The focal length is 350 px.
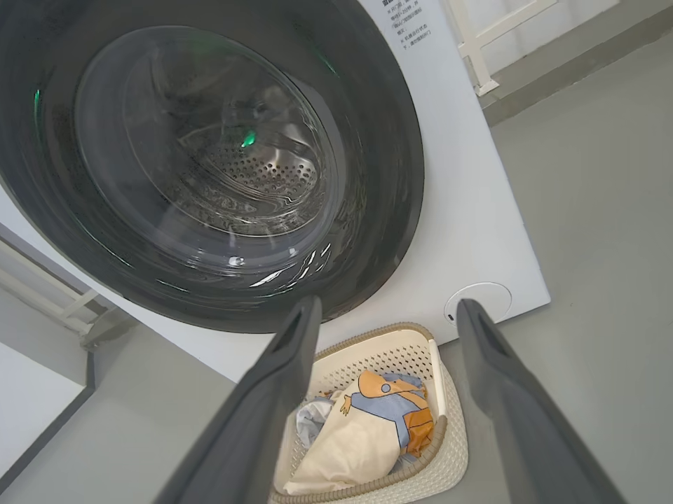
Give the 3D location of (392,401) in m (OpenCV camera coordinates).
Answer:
(0.077, 0.206, 0.470)

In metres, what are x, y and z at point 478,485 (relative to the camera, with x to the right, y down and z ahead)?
(0.176, 0.294, 0.412)

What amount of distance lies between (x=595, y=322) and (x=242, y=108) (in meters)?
0.545

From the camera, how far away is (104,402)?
1.275 meters

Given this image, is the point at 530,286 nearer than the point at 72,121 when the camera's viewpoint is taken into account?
No

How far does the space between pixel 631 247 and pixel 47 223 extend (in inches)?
31.51

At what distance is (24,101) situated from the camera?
351mm

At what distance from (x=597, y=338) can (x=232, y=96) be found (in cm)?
55.7

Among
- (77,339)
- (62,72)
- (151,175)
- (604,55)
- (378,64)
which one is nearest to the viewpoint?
(378,64)

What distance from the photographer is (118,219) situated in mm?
453

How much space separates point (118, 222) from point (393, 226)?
13.35 inches

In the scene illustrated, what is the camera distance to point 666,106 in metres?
0.656

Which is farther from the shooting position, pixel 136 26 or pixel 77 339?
pixel 77 339

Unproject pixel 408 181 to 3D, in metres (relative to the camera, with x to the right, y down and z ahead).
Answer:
(0.072, -0.071, 0.342)

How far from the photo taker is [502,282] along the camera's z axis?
1.555 ft

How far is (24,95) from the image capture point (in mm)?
347

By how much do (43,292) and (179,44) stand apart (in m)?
1.684

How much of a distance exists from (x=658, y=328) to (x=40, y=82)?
2.446 ft

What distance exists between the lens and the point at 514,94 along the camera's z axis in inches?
38.61

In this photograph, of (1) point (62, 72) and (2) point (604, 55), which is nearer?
(1) point (62, 72)

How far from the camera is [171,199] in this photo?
0.479 meters

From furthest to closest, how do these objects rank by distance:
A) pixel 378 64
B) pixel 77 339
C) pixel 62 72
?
pixel 77 339, pixel 62 72, pixel 378 64

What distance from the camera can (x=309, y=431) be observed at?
1.714ft
